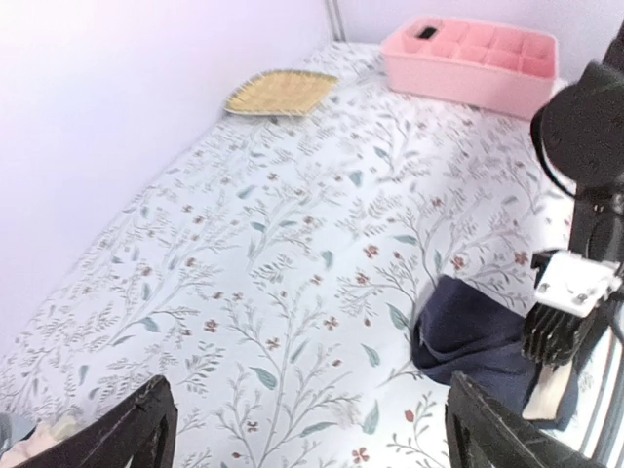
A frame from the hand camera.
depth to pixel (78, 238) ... 48.5 centimetres
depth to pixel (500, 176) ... 38.1 centimetres
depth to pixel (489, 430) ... 6.3 centimetres
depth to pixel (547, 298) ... 15.1 centimetres
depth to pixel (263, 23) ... 63.2 centimetres
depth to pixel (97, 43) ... 39.4 centimetres
